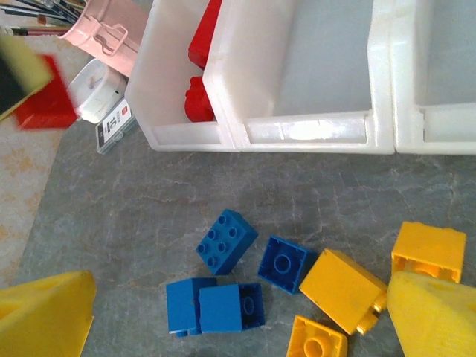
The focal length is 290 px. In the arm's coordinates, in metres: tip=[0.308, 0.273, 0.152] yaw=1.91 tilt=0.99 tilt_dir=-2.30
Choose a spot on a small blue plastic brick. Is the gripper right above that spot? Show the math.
Small blue plastic brick: at (225, 243)
Where the gripper would land: (345, 285)
Error right in the image ≈ -0.097 m
Error up in the image ≈ 0.033 m
Image right, in the arm's axes = (cos(yaw), sin(yaw)) = (cos(1.91), sin(1.91)) = (-0.333, 0.943)
Image up, in the arm's axes = (-sin(yaw), cos(yaw)) = (-0.943, -0.333)
Move = error right * image right + error up * image up = -0.097 * (-0.333, 0.943) + 0.033 * (-0.943, -0.333) = (0.001, -0.102) m
Goal = tip + move = (0.308, 0.273) + (0.001, -0.102) = (0.309, 0.171) m
Length of the move = sqrt(0.001^2 + (-0.102)^2) = 0.102 m
Lined up (within 0.02 m)? 0.102 >= 0.02, so no
